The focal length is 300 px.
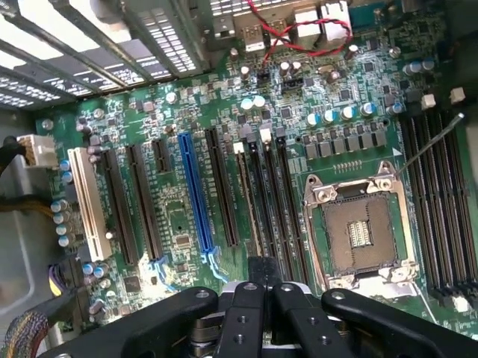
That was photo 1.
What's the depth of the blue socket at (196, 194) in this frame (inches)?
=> 8.6
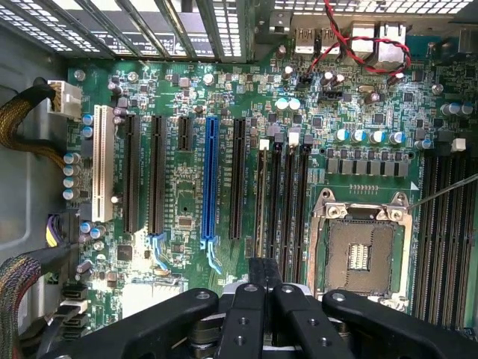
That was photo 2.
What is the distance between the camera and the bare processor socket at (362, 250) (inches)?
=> 8.8
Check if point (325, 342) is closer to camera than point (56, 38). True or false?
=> True
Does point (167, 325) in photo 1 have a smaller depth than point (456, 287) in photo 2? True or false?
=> True
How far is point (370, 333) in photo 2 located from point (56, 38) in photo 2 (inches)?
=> 9.3
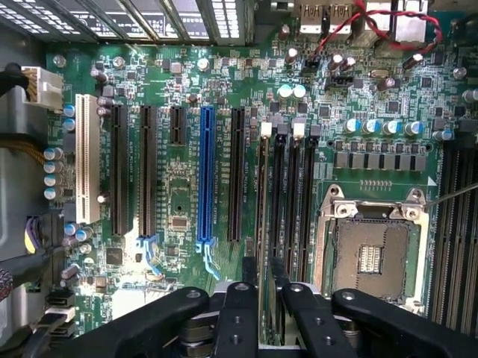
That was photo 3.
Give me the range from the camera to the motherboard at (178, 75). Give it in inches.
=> 7.8
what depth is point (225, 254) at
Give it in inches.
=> 8.2
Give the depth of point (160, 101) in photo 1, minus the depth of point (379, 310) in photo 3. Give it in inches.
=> 5.0
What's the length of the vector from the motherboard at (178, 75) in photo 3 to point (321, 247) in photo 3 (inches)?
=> 6.0
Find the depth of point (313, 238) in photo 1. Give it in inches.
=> 8.8
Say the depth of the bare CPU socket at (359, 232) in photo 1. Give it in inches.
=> 8.7
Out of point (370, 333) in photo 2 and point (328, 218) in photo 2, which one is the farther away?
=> point (328, 218) in photo 2
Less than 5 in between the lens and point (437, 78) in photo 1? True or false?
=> False
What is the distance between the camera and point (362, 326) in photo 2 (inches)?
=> 3.7
